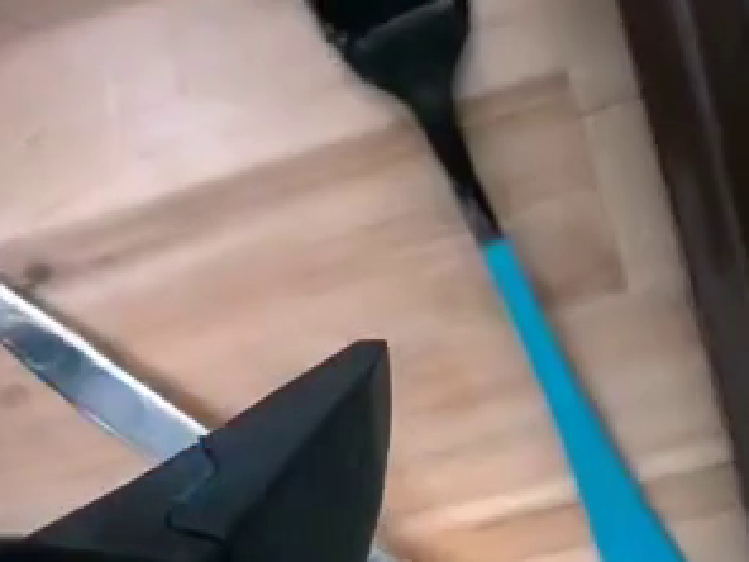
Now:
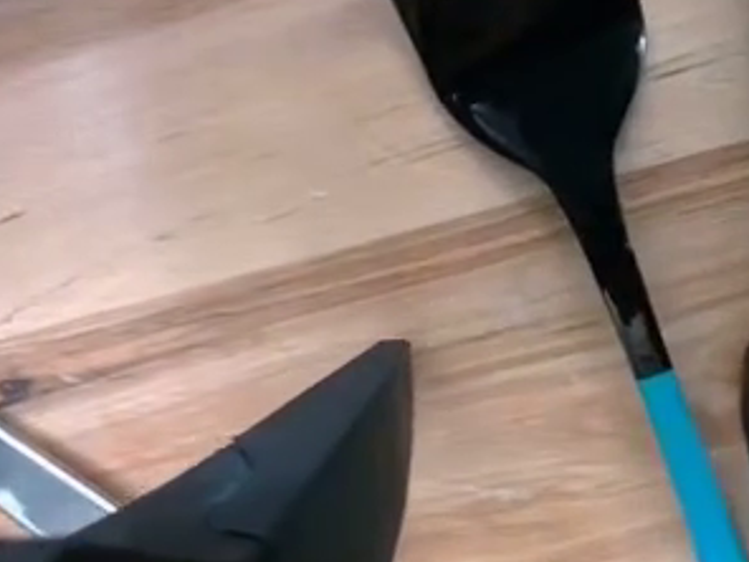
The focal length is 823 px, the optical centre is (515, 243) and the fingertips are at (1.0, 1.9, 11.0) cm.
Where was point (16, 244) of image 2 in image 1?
[40, 163]
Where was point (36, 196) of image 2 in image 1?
[54, 127]
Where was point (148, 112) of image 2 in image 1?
[132, 62]
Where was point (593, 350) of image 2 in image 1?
[456, 235]
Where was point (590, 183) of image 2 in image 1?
[437, 111]
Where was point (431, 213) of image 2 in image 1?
[335, 133]
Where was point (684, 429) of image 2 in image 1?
[526, 296]
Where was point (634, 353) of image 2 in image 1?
[479, 236]
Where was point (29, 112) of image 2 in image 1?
[50, 65]
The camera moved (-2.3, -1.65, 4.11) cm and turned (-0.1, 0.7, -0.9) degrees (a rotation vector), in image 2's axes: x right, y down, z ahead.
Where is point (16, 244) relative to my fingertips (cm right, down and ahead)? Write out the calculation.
Same point in image 1: (40, 163)
Lens distortion: small
With the camera's turn undone = (40, 163) rotated by (0.1, -0.7, 0.9) degrees = (28, 153)
Parallax in y = 153 - 244 = -91 px
Pixels from centre = 153 - 243 = -90 px
Depth = (focal length * move down - pixels from centre * move ahead) / parallax = (823 * (-1.65) - (-90) * 4.11) / (-91) = (-1357.95 - (-369.9)) / (-91) = -988.05 / (-91) = 10.9 cm
Right of the camera = (x - centre x) * depth / focal length = (16 - 515) * 10.9 / 823 = -6.6 cm
Down from the camera = (y - centre y) * depth / focal length = (244 - 243) * 10.9 / 823 = 0.0 cm
From the fingertips = (right, down, depth) - fingertips = (-6.6, 0.0, 10.9) - (1.0, 1.9, 11.0) = (-7.6, -1.9, -0.1) cm
Between the fingers? no
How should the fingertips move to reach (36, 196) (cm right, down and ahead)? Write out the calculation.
Same point in image 1: (54, 127)
Lens distortion: small
With the camera's turn undone = (54, 127) rotated by (0.1, -0.7, 0.9) degrees = (42, 117)
Parallax in y = 117 - 196 = -79 px
Pixels from centre = 117 - 243 = -126 px
Depth = (focal length * move down - pixels from centre * move ahead) / parallax = (823 * (-1.65) - (-126) * 4.11) / (-79) = (-1357.95 - (-517.86)) / (-79) = -840.09 / (-79) = 10.6 cm
Right of the camera = (x - centre x) * depth / focal length = (36 - 515) * 10.6 / 823 = -6.2 cm
Down from the camera = (y - centre y) * depth / focal length = (196 - 243) * 10.6 / 823 = -0.6 cm
From the fingertips = (right, down, depth) - fingertips = (-6.2, -0.6, 10.6) - (1.0, 1.9, 11.0) = (-7.2, -2.5, -0.4) cm
Between the fingers? no
